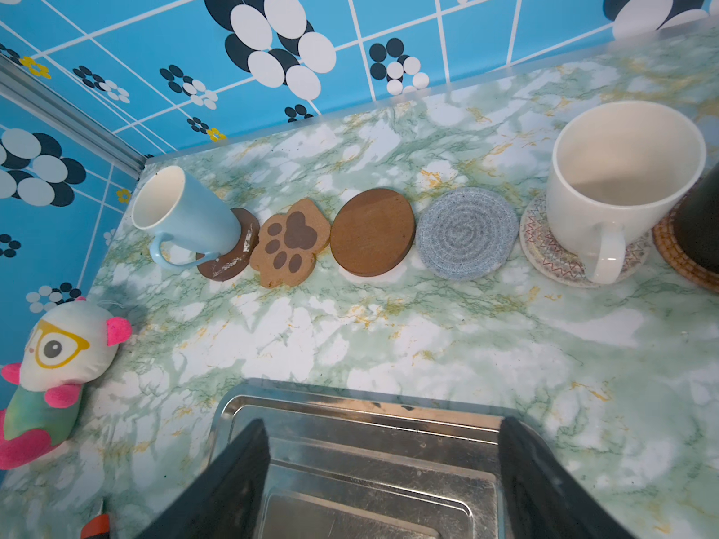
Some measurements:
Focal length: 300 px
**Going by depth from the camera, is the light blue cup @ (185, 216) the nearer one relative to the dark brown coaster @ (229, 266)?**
Yes.

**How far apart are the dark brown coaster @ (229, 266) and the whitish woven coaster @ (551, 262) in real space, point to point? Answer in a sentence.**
In the real scene, the dark brown coaster @ (229, 266) and the whitish woven coaster @ (551, 262) are separated by 405 millimeters, point to point.

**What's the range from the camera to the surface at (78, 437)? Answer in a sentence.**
The range from the camera to the surface at (78, 437) is 454 millimeters.

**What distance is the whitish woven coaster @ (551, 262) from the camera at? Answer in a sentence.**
Relative to the camera, the whitish woven coaster @ (551, 262) sits at a depth of 279 millimeters.

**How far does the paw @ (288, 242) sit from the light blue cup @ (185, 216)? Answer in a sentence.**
The 3D distance between the light blue cup @ (185, 216) and the paw @ (288, 242) comes to 125 millimeters.

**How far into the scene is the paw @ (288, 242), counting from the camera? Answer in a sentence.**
The depth at the paw @ (288, 242) is 422 millimeters.

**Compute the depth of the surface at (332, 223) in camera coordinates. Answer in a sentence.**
The distance from the camera to the surface at (332, 223) is 397 millimeters.

